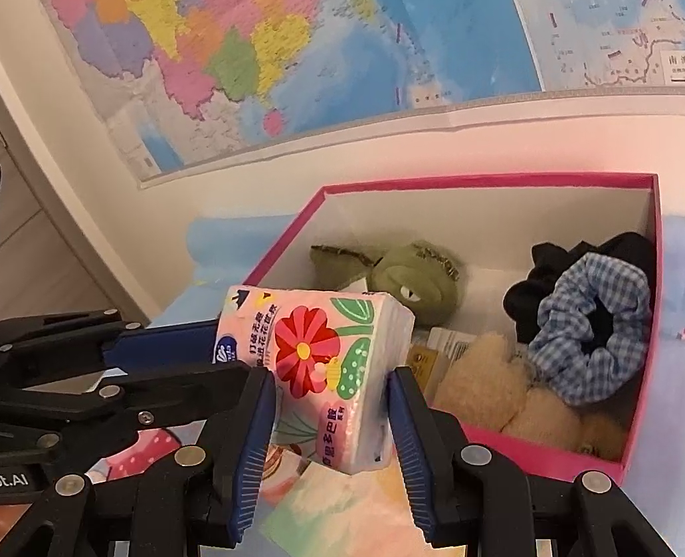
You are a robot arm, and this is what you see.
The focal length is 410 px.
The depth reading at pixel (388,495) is 17.8 cm.
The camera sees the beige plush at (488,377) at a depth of 19.6 cm.
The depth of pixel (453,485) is 7.2 cm.
